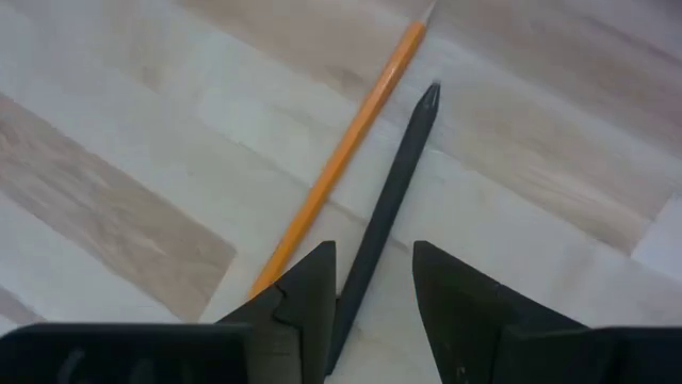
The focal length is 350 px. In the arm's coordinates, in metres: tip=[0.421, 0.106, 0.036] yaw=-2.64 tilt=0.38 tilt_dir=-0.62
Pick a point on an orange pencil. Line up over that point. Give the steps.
Orange pencil: at (346, 149)
Where the gripper would land: (384, 234)
Error right in the image ≈ -0.017 m
Error up in the image ≈ 0.038 m
Image right, in the arm's axes = (cos(yaw), sin(yaw)) = (cos(-2.64), sin(-2.64)) = (-0.877, -0.481)
Image up, in the arm's axes = (-sin(yaw), cos(yaw)) = (0.481, -0.877)
Move = error right × image right + error up × image up = -0.017 × (-0.877, -0.481) + 0.038 × (0.481, -0.877) = (0.033, -0.025) m
New position = tip + move = (0.421, 0.106) + (0.033, -0.025) = (0.454, 0.081) m
Distance to move = √(0.033² + (-0.025)²) = 0.041 m
Lined up to begin with (within 0.02 m)? 0.041 ≥ 0.02, so no
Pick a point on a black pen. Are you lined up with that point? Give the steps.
Black pen: at (386, 213)
Where the gripper would land: (384, 234)
Error right in the image ≈ 0.002 m
Error up in the image ≈ 0.009 m
Image right, in the arm's axes = (cos(yaw), sin(yaw)) = (cos(-2.64), sin(-2.64)) = (-0.877, -0.481)
Image up, in the arm's axes = (-sin(yaw), cos(yaw)) = (0.481, -0.877)
Move = error right × image right + error up × image up = 0.002 × (-0.877, -0.481) + 0.009 × (0.481, -0.877) = (0.003, -0.009) m
New position = tip + move = (0.421, 0.106) + (0.003, -0.009) = (0.424, 0.097) m
Distance to move = √(0.003² + (-0.009)²) = 0.009 m
Lined up (within 0.02 m)? 0.009 < 0.02, so yes
